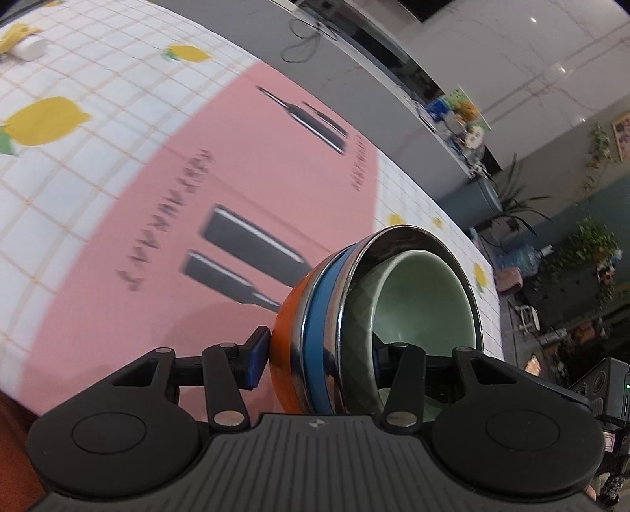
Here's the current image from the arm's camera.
Input: For the spot at (205, 340) and the spot at (129, 43), which is farther from the camera?
a) the spot at (205, 340)
b) the spot at (129, 43)
Output: b)
Input: please estimate depth for the spot at (107, 185)
a) 4 in
b) 8 in
Output: b)
Input: Distance of the spot at (316, 84) from the lens?
a) 79 in
b) 49 in
c) 202 in
d) 126 in
Output: b)
